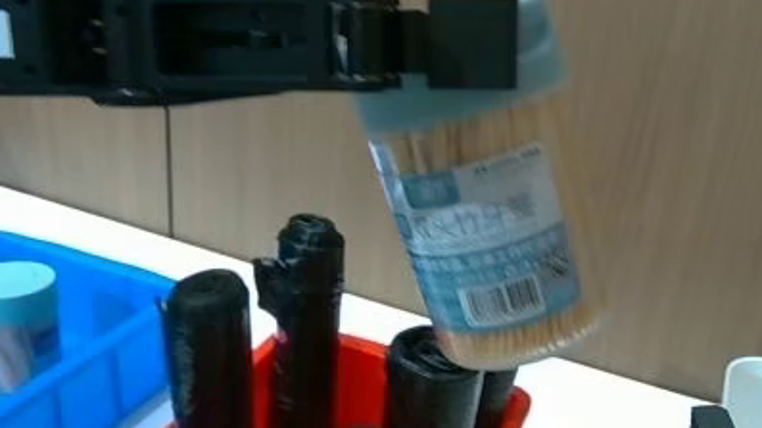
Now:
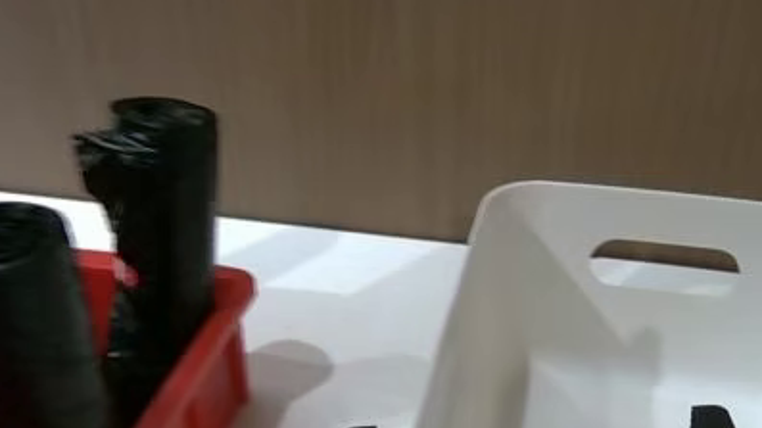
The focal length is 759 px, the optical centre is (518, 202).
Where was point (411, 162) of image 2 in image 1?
[633, 313]
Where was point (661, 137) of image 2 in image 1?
out of view
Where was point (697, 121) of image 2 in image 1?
out of view
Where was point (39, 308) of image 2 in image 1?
[462, 408]
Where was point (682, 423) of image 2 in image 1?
out of view
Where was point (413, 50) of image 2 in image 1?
[656, 226]
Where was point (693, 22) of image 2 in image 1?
out of view
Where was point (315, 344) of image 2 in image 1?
out of view
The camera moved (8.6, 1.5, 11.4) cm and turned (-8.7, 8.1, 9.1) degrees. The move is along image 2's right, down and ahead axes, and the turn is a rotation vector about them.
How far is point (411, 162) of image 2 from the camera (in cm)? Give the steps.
Match in image 1: (633, 313)
Lens distortion: small
With the camera's turn undone = (633, 313) rotated by (8.7, -8.1, -9.1) degrees = (531, 186)
Shift in x = 531 - 411 = 120 px
Pixels from centre = 531 - 518 = 13 px
Depth = (focal length * move right - pixels from centre * move ahead) / shift = (759 * 8.6 - 13 * 11.4) / 120 = (6527.4 - 148.2) / 120 = 6379.2 / 120 = 53.2 cm
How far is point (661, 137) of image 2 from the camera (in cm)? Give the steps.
Match in image 1: out of view, so can't triangulate
Depth: about 49.7 cm
